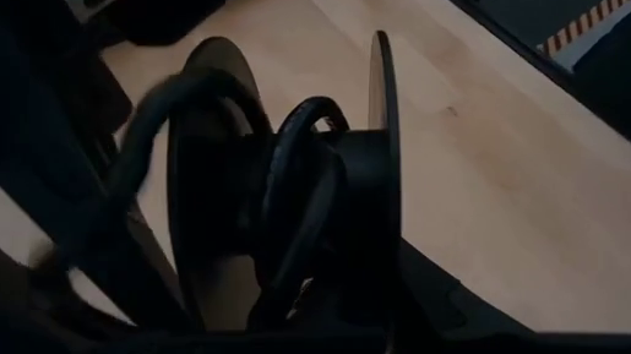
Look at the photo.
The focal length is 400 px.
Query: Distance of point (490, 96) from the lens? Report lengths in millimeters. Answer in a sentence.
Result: The estimated depth of point (490, 96) from the camera is 335 mm.
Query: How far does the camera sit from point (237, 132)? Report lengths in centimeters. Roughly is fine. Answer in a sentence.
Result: Seen from the camera, point (237, 132) lies at a depth of 12 cm.
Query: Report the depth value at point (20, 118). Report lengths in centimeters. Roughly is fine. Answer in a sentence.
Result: Point (20, 118) has a depth from the camera of 9 cm.
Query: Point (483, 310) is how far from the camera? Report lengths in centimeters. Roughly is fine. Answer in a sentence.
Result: The camera sees point (483, 310) at a depth of 6 cm.
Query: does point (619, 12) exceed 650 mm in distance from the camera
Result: Yes.
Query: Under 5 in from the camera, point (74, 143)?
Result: Yes.
